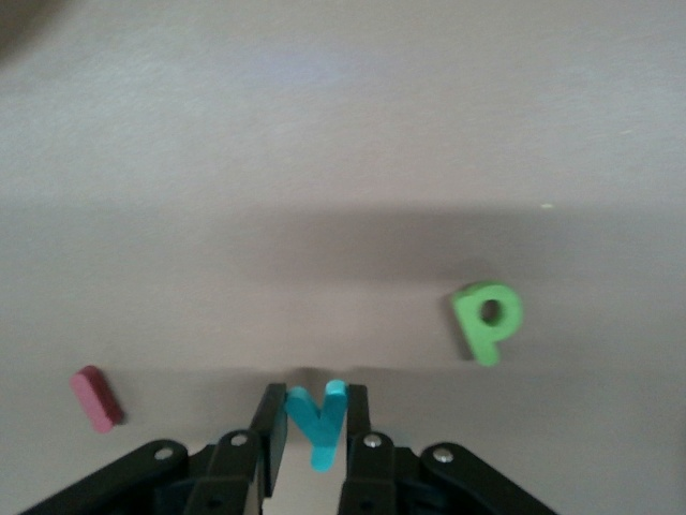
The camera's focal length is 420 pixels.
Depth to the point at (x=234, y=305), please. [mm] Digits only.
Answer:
171
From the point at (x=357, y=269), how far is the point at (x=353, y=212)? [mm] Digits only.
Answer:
23
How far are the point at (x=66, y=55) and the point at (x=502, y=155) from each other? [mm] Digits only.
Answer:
166
